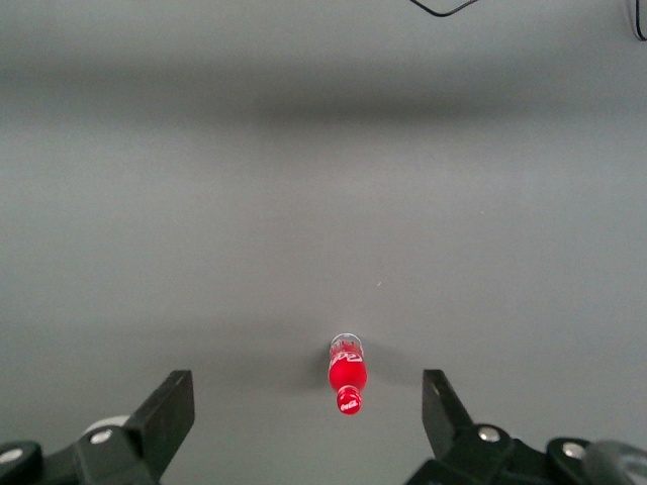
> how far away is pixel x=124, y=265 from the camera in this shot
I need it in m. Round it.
0.64 m
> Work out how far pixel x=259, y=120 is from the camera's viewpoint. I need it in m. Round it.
0.62 m
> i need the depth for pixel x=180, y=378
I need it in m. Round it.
0.13 m
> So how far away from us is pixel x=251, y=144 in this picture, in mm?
621 mm
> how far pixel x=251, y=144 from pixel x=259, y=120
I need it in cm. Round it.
4 cm
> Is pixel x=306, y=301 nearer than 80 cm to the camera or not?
yes
